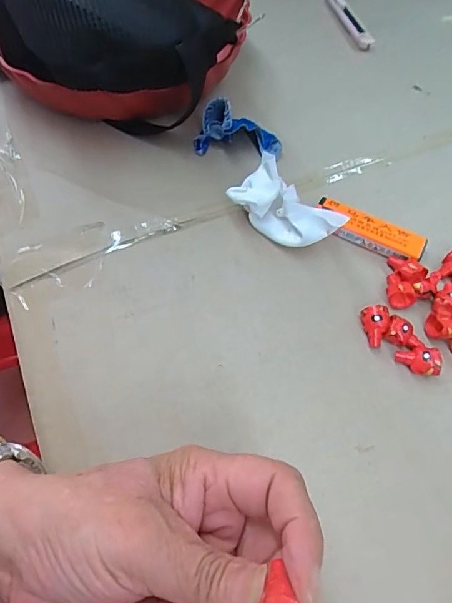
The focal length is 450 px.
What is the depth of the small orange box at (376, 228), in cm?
32.5
